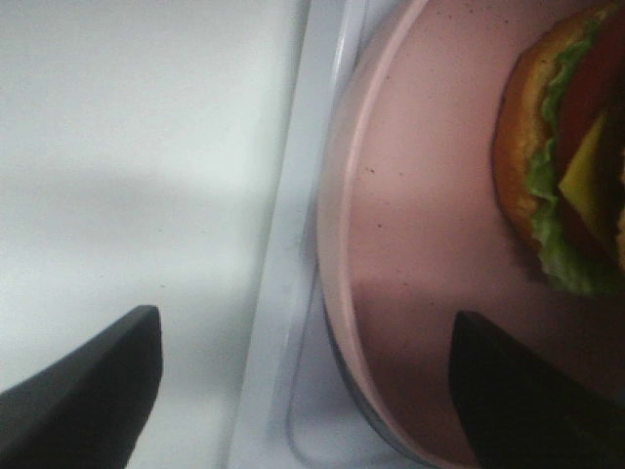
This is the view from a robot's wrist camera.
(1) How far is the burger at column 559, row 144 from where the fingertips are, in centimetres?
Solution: 11.2 centimetres
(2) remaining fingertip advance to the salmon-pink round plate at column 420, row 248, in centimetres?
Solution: 7.0 centimetres
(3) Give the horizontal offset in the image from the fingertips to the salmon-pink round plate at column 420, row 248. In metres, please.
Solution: 0.043 metres right
